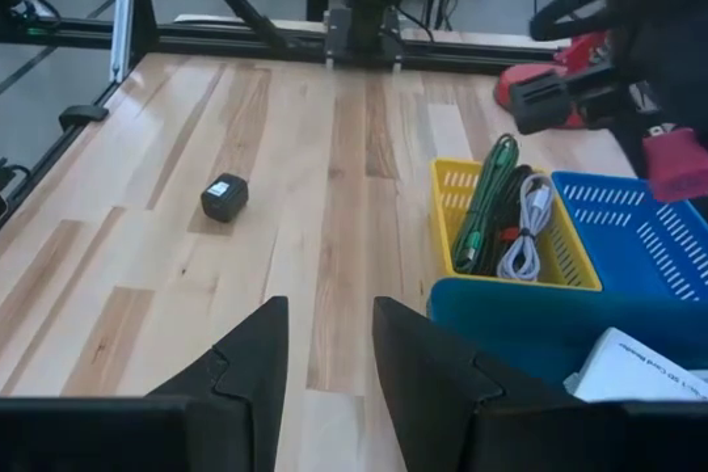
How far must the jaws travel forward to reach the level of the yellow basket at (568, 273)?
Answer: Approximately 8.6in
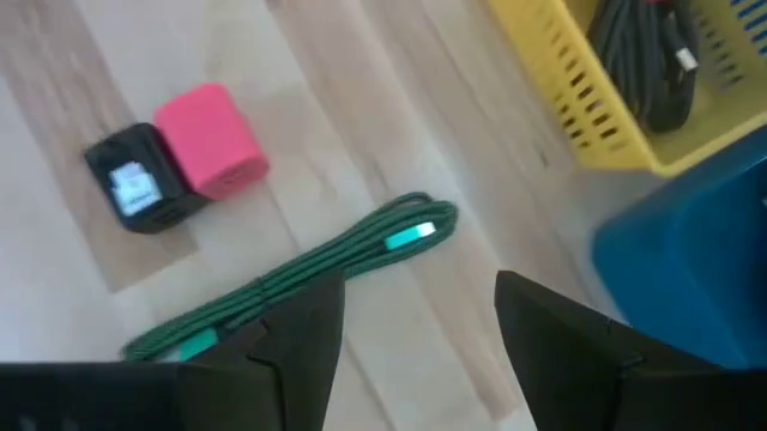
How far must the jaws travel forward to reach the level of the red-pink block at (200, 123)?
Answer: Approximately 2.9in
